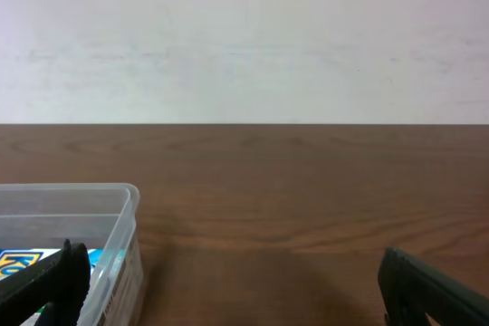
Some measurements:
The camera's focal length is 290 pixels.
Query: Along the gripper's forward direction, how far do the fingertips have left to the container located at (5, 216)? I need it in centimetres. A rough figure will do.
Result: That'd be 16 cm.
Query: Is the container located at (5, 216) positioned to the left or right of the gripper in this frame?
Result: Left for the container located at (5, 216).
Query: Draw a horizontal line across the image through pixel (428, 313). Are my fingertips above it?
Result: Yes.
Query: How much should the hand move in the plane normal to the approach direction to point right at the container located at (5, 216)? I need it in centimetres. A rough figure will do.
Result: Shift 22 cm left and 9 cm down.
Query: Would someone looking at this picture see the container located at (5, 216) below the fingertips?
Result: No.
